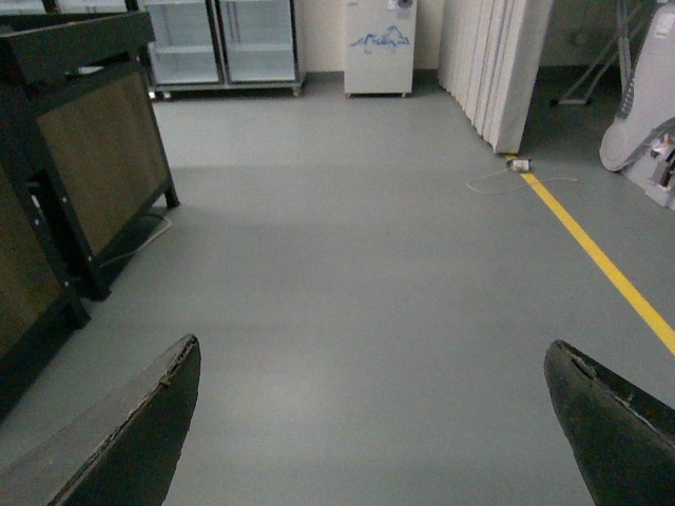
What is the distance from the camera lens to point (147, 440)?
0.076 metres

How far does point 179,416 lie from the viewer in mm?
87

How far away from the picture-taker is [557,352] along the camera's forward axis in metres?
0.095

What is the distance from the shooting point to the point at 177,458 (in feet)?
0.292

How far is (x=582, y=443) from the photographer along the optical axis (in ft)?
0.282

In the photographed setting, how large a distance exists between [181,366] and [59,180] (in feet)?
4.071

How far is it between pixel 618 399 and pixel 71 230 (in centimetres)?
130.9

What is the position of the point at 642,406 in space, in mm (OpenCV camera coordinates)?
(54, 26, 74)

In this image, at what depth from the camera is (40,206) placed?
1079 millimetres

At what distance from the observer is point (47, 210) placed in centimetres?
109.0

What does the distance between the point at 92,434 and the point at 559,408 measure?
94mm

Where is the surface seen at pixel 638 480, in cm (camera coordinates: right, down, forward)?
(5.3, 3.9, 7.3)

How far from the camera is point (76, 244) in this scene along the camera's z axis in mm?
1150

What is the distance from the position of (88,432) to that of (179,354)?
0.076ft

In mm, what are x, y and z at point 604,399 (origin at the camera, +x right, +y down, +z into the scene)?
(51, 27, 79)

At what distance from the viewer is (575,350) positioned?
0.091 meters
